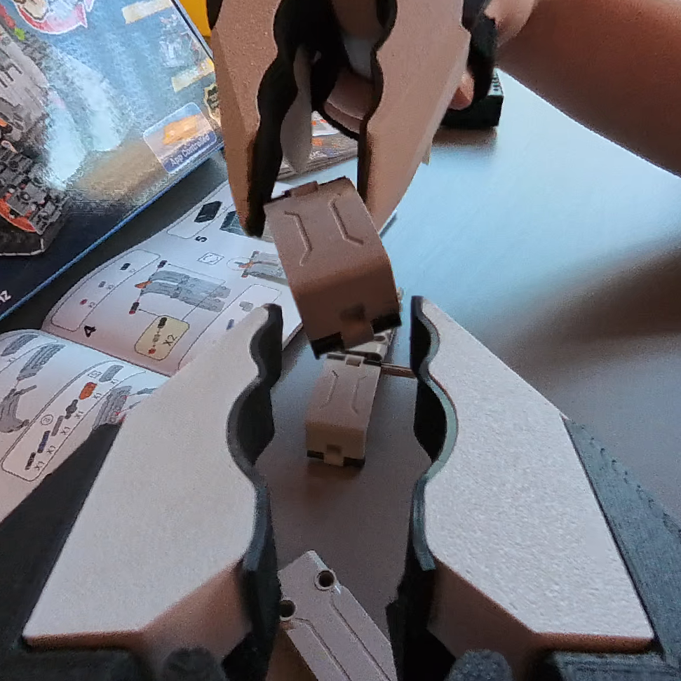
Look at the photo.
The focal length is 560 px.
Tell me if the grey tabletop at [588, 304] is nearer to the camera than 750 millimetres.
Options: Yes | No
Yes
depth of the spot at [192, 545]
Options: 158 millimetres | 73 millimetres | 34 millimetres
73 millimetres
Need depth of the spot at [503, 409] from the camera.
Options: 50 millimetres | 26 millimetres | 96 millimetres
96 millimetres
distance camera the spot at [331, 73]
Options: 213 millimetres | 308 millimetres
213 millimetres
which is nearer, the spot at [97, 1] or the spot at [16, 290]
Options: the spot at [16, 290] | the spot at [97, 1]
the spot at [16, 290]
What's the depth of the spot at [498, 676] in this frame?
Options: 57 millimetres | 186 millimetres | 103 millimetres
57 millimetres
Depth to the spot at [592, 170], please.
Options: 224 millimetres | 406 millimetres | 734 millimetres | 1327 millimetres
406 millimetres
